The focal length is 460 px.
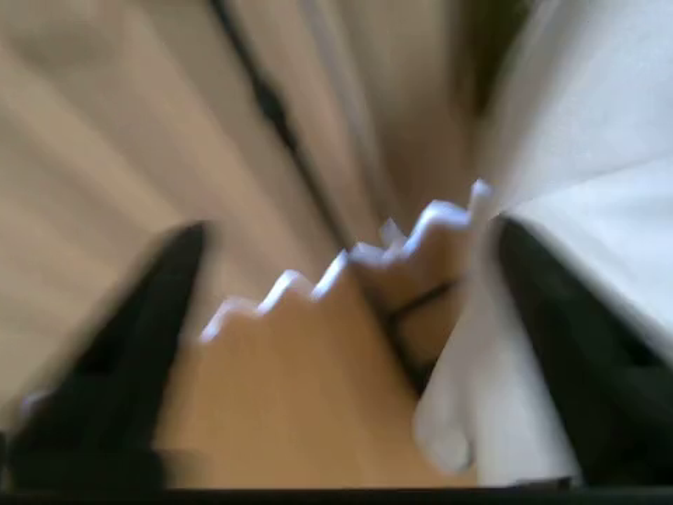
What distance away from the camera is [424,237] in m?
1.139

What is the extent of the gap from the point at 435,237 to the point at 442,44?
0.526 meters

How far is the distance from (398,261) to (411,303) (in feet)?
0.375

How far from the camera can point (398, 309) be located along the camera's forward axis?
1.097m

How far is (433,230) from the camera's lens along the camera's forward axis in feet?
3.682

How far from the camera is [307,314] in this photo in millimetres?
1134

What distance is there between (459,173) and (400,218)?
0.516 feet

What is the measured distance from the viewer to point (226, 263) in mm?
974

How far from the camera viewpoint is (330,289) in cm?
114.9

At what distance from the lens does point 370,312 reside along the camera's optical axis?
3.608 feet

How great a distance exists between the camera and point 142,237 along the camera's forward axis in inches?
33.19

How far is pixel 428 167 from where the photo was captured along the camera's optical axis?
0.922 metres

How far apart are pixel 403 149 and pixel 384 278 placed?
1.244ft

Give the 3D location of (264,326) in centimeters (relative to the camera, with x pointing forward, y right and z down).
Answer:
(116.1, -18.7, 18.9)

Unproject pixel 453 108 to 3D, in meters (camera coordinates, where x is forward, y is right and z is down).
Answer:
(0.829, 0.211, -0.260)

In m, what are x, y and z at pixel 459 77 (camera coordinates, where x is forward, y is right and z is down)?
(0.775, 0.207, -0.296)
